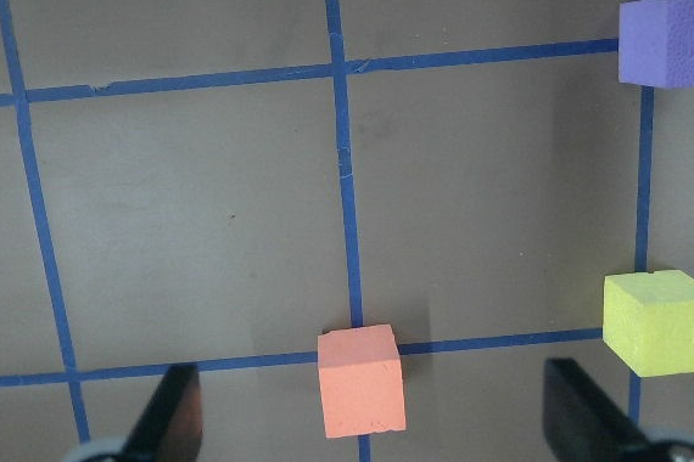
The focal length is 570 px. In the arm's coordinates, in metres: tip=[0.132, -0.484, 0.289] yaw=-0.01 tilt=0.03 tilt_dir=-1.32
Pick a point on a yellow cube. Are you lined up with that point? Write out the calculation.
Yellow cube: at (658, 315)
Where the gripper would land: (339, 190)
Gap right in the image ≈ 0.230 m
Gap up in the image ≈ -0.089 m
Image right, in the arm's axes = (cos(yaw), sin(yaw)) = (cos(-0.01), sin(-0.01)) = (1.000, -0.010)
Image up, in the arm's axes = (-sin(yaw), cos(yaw)) = (0.010, 1.000)
Move = gap right × image right + gap up × image up = 0.230 × (1.000, -0.010) + (-0.089) × (0.010, 1.000) = (0.229, -0.091) m
New position = tip + move = (0.132, -0.484) + (0.229, -0.091) = (0.361, -0.575) m
Distance to move = √(0.229² + (-0.091)²) = 0.246 m
Lined up (within 0.02 m)? 0.246 ≥ 0.02, so no
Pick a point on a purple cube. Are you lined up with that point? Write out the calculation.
Purple cube: at (666, 33)
Where the gripper would land: (339, 190)
Gap right in the image ≈ 0.214 m
Gap up in the image ≈ 0.112 m
Image right, in the arm's axes = (cos(yaw), sin(yaw)) = (cos(-0.01), sin(-0.01)) = (1.000, -0.010)
Image up, in the arm's axes = (-sin(yaw), cos(yaw)) = (0.010, 1.000)
Move = gap right × image right + gap up × image up = 0.214 × (1.000, -0.010) + 0.112 × (0.010, 1.000) = (0.215, 0.110) m
New position = tip + move = (0.132, -0.484) + (0.215, 0.110) = (0.347, -0.374) m
Distance to move = √(0.215² + 0.110²) = 0.242 m
Lined up (within 0.02 m)? 0.242 ≥ 0.02, so no
